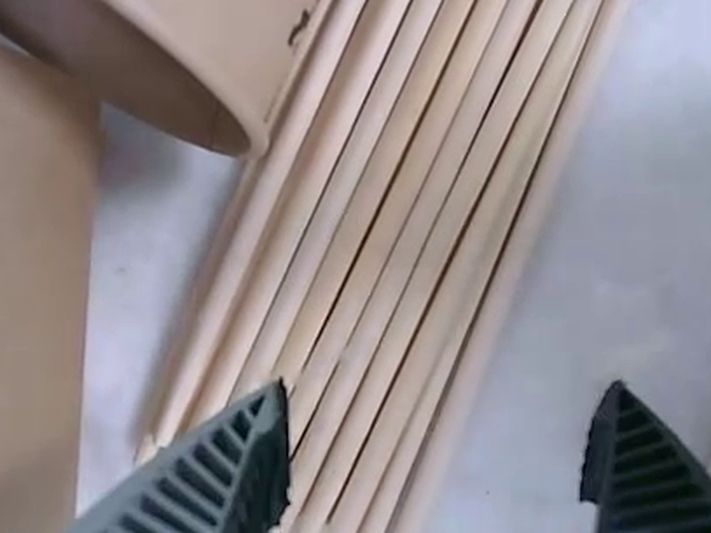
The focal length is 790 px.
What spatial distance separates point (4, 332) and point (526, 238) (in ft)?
0.328

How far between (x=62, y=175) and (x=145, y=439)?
6.1cm

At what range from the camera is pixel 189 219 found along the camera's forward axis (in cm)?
15.5

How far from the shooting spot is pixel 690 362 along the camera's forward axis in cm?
16.8

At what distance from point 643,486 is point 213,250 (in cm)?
8.8

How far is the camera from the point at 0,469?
101 mm

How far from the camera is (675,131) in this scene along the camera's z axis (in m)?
0.162

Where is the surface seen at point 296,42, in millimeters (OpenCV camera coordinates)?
(-9, -35, 123)

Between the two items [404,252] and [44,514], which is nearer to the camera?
[44,514]

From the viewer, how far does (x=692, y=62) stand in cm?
16.1

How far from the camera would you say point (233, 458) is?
11.0cm

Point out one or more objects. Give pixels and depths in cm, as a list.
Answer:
- wooden chopsticks (458,144): 15.6 cm

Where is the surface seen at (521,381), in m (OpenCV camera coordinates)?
(0.034, 0.024, 0.165)

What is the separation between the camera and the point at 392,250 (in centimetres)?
15.7

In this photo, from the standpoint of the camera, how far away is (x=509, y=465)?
16.7cm

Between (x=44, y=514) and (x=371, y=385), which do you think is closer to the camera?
(x=44, y=514)

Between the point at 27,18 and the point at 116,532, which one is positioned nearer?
the point at 116,532

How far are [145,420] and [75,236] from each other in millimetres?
50
